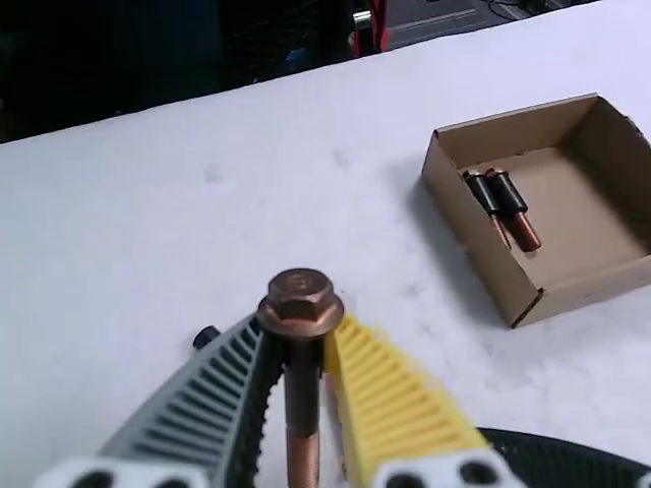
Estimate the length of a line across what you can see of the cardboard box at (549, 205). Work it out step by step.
Physical span ≈ 15.5 cm
Edges: (520, 110), (581, 305)
Span in pixels = √((581 − 520)² + (305 − 110)²) = 204 px
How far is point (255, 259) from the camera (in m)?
0.338
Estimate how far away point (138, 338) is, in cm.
30.2
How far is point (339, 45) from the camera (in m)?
0.767
